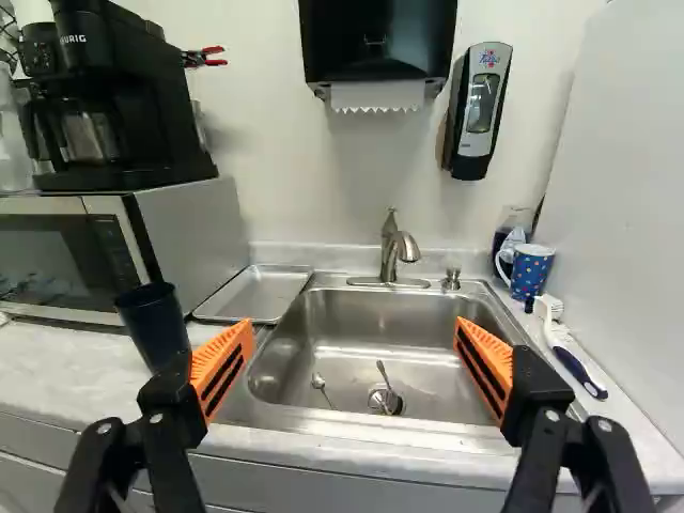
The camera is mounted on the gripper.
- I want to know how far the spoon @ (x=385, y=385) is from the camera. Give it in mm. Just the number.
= 683
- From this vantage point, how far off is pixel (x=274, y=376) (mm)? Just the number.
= 526
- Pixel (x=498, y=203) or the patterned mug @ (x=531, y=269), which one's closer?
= patterned mug @ (x=531, y=269)
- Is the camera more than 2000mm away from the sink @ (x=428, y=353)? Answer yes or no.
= No.
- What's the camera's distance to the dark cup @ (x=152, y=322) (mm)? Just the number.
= 401
